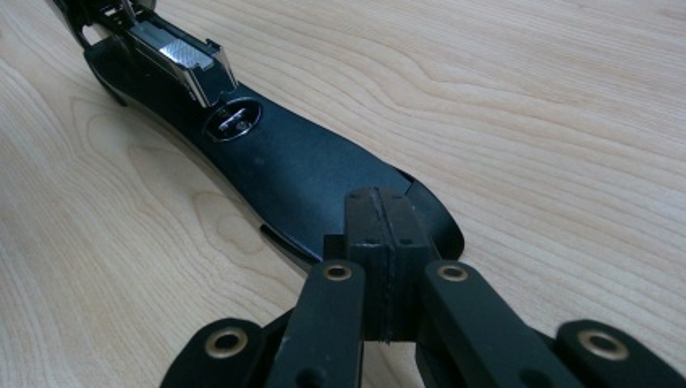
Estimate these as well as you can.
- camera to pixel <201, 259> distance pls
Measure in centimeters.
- About 13.6 centimeters.
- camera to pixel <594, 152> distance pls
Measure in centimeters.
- About 13.9 centimeters.
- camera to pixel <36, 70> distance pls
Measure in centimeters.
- About 23.8 centimeters.
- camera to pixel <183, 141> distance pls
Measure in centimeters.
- About 16.5 centimeters.
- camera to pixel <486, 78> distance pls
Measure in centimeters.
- About 17.3 centimeters.
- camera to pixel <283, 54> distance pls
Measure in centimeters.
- About 20.9 centimeters.
